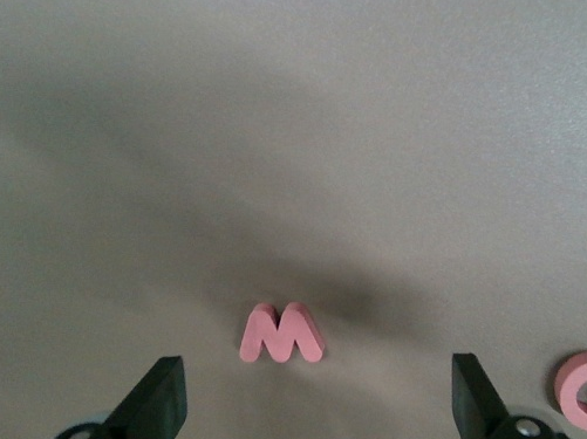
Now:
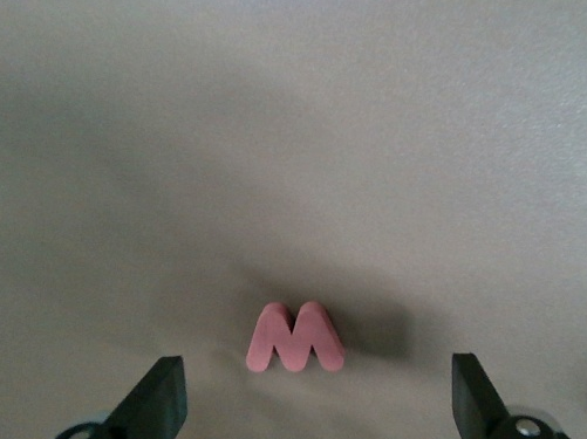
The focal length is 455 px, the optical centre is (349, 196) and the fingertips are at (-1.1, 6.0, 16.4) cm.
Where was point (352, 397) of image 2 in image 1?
[332, 383]
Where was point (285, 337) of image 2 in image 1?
[272, 333]
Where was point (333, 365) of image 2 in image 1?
[313, 357]
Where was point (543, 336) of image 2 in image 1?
[505, 329]
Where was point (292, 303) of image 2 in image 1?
[278, 303]
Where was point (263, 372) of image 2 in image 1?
[253, 362]
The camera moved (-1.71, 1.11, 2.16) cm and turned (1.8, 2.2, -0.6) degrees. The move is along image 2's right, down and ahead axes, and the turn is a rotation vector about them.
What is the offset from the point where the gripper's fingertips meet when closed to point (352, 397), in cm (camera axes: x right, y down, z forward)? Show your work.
Same point in image 1: (332, 383)
Lens distortion: small
Without the rotation = (332, 383) rotated by (-1.8, -2.2, 0.6) degrees = (312, 400)
Shift in x = 312 - 352 = -40 px
Pixels from centre = 312 - 349 = -37 px
Depth = (focal length · move right - pixels from centre · move ahead) / shift = (455 · (-1.71) - (-37) · 2.16) / (-40) = (-778.05 - (-79.92)) / (-40) = -698.13 / (-40) = 17.5 cm
Right of the camera = (x - centre x) · depth / focal length = (352 - 349) · 17.5 / 455 = 0.1 cm
Down from the camera = (y - centre y) · depth / focal length = (397 - 196) · 17.5 / 455 = 7.7 cm
Offset = (right, down, depth) - fingertips = (0.1, 7.7, 17.5) - (-1.1, 6.0, 16.4) = (1.2, 1.7, 1.1) cm
Between the fingers? no
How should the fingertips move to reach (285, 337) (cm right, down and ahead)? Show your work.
Same point in image 1: (272, 333)
Lens distortion: small
Without the rotation = (272, 333) rotated by (-1.8, -2.2, 0.6) degrees = (251, 349)
Shift in x = 251 - 285 = -34 px
Pixels from centre = 251 - 349 = -98 px
Depth = (focal length · move right - pixels from centre · move ahead) / shift = (455 · (-1.71) - (-98) · 2.16) / (-34) = (-778.05 - (-211.68)) / (-34) = -566.37 / (-34) = 16.7 cm
Right of the camera = (x - centre x) · depth / focal length = (285 - 349) · 16.7 / 455 = -2.3 cm
Down from the camera = (y - centre y) · depth / focal length = (337 - 196) · 16.7 / 455 = 5.2 cm
Offset = (right, down, depth) - fingertips = (-2.3, 5.2, 16.7) - (-1.1, 6.0, 16.4) = (-1.2, -0.8, 0.3) cm
Between the fingers? yes
